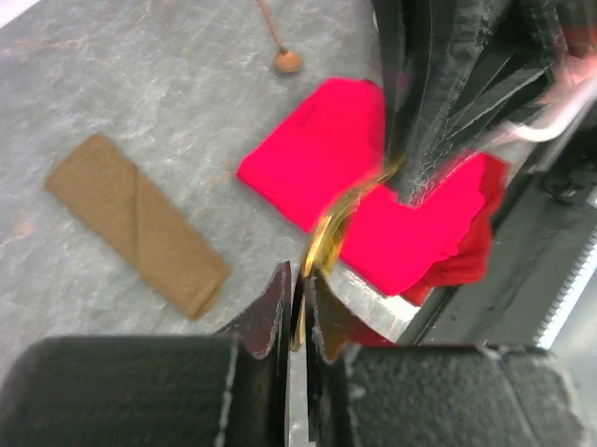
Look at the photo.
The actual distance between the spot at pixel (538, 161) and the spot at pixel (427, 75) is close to 49 cm.
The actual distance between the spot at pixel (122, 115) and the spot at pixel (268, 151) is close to 21 cm.
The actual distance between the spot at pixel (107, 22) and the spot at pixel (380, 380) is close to 67 cm.
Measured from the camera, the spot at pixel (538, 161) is 51 cm away.
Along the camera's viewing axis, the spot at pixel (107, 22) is 54 cm out.
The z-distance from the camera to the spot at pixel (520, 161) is 51 cm.
